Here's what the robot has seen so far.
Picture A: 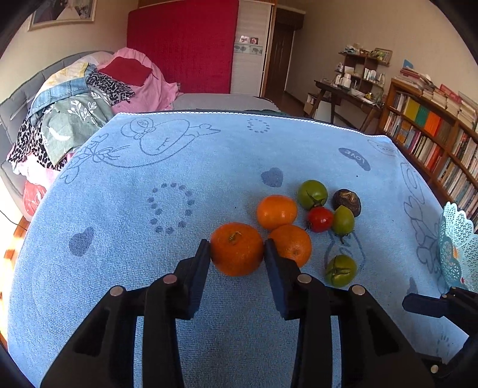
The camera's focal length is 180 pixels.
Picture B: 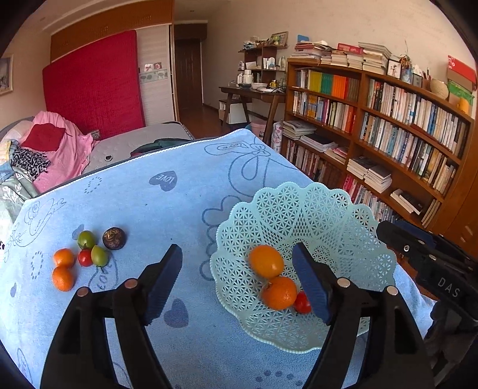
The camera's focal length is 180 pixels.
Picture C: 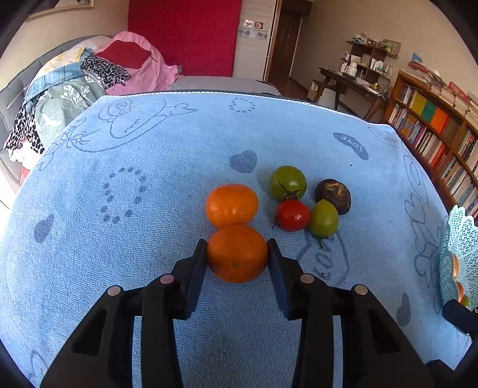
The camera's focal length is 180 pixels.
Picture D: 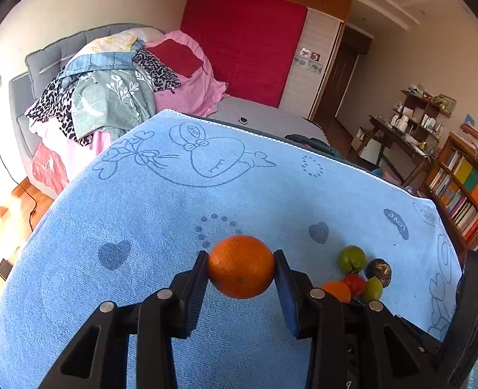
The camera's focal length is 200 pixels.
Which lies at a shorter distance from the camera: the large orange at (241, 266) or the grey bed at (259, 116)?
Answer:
large orange
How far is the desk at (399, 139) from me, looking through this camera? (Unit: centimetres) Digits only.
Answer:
144.1
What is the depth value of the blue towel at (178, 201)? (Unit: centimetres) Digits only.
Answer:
22.2
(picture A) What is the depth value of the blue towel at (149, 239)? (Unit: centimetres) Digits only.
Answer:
15.0
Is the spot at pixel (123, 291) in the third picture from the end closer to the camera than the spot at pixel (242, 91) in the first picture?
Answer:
yes
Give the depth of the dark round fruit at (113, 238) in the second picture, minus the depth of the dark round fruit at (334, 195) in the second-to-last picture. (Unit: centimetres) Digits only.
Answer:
6.9
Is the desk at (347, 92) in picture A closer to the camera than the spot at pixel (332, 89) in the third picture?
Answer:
yes
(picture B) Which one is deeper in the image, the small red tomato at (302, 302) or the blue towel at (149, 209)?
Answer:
blue towel
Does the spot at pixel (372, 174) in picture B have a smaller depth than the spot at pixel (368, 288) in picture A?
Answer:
no
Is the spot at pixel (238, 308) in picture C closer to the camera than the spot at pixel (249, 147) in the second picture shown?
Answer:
yes
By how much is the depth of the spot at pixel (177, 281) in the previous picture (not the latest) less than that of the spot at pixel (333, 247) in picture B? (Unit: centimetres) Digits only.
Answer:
15.9
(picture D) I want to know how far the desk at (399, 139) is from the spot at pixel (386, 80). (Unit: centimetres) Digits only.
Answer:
203.0
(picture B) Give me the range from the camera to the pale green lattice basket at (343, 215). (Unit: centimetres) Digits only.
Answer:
23.7
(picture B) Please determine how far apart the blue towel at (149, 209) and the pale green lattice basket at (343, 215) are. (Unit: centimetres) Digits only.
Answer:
32.0
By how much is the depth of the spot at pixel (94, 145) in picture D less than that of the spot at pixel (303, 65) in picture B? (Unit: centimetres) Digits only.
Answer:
67.8
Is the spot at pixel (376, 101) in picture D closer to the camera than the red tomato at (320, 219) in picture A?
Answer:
no
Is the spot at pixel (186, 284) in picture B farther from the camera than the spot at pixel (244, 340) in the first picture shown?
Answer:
yes
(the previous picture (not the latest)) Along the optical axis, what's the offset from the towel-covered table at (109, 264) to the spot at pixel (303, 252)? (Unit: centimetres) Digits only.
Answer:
3.4
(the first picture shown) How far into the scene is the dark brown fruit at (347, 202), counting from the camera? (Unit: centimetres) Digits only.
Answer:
19.2
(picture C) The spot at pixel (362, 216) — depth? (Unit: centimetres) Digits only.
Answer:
17.2
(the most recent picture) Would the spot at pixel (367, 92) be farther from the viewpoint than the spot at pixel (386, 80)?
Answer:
yes
